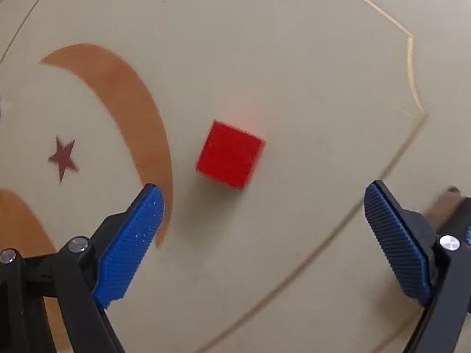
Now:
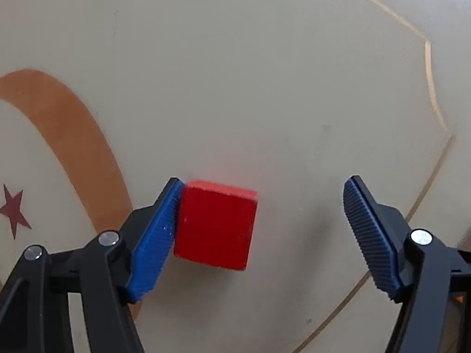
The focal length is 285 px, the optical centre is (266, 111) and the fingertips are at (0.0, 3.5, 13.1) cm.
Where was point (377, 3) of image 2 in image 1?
[369, 3]
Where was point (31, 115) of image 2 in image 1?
[87, 79]
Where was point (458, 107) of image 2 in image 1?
[434, 92]
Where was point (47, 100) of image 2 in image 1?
[102, 67]
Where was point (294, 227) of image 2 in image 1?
[291, 171]
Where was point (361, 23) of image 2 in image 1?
[354, 19]
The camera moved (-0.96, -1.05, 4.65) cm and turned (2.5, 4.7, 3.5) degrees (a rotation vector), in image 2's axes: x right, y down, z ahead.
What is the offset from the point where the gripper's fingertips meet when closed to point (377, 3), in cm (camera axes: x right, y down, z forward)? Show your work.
Same point in image 1: (369, 3)
Lens distortion: noticeable, but triangulation still works here
Without the rotation = (369, 3) rotated by (-2.5, -4.7, -3.5) degrees = (336, 14)
Disparity in x = 336 − 377 = -41 px
Pixels from centre = 336 − 266 = 70 px
Depth = (focal length × move right − pixels from centre × move ahead) ÷ disparity = (285 × (-0.96) − 70 × 4.65) ÷ (-41) = (-273.6 − 325.5) ÷ (-41) = -599.1 ÷ (-41) = 14.6 cm
Right of the camera ≈ 6.3 cm
Down from the camera ≈ -6.2 cm
Offset = (right, down, depth) − fingertips = (6.3, -6.2, 14.6) − (0.0, 3.5, 13.1) = (6.3, -9.7, 1.5) cm
Between the fingers? no
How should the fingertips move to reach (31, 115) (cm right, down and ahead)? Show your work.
Same point in image 1: (87, 79)
Lens distortion: too large to triangulate
Depth by eye ≈ 13.7 cm
Right of the camera ≈ -15.2 cm
Down from the camera ≈ 0.3 cm
Offset = (right, down, depth) − fingertips = (-15.2, 0.3, 13.7) − (0.0, 3.5, 13.1) = (-15.2, -3.2, 0.6) cm
Between the fingers? no
